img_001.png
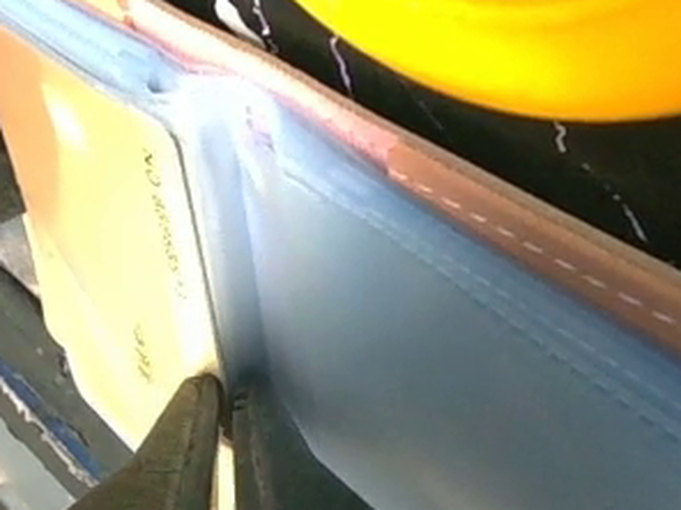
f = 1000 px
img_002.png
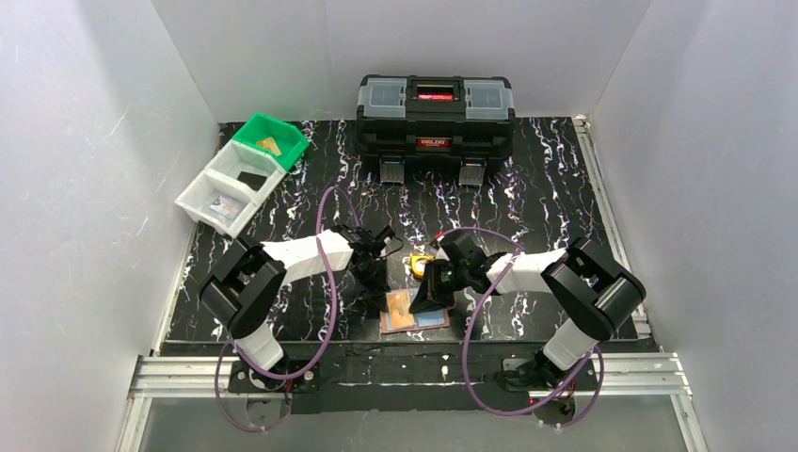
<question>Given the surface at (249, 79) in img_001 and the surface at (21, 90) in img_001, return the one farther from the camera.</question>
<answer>the surface at (21, 90) in img_001</answer>
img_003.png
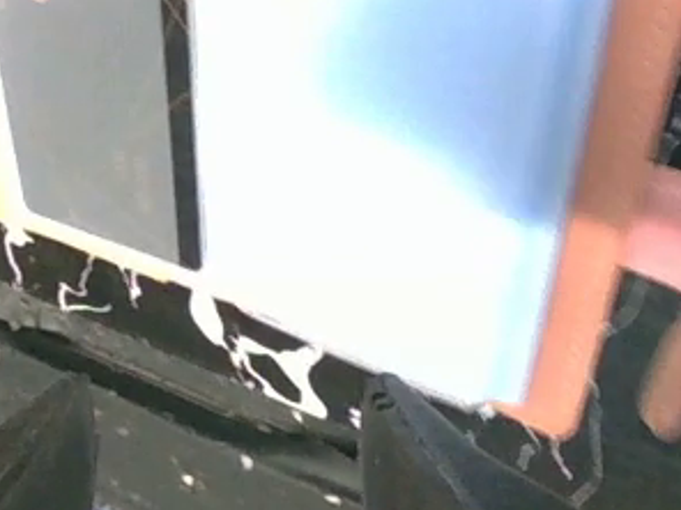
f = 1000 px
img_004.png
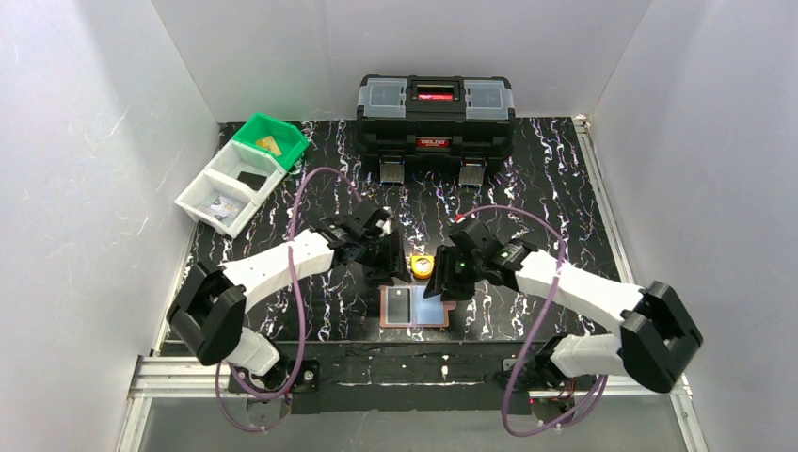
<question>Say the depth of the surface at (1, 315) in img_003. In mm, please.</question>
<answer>308 mm</answer>
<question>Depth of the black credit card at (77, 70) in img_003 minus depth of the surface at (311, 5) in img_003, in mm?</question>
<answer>35 mm</answer>
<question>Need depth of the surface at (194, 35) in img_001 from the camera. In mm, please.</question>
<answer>110 mm</answer>
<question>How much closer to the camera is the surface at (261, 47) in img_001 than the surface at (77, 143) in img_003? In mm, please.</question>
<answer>120 mm</answer>
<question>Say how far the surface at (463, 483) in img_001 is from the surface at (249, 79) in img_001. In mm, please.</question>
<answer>50 mm</answer>
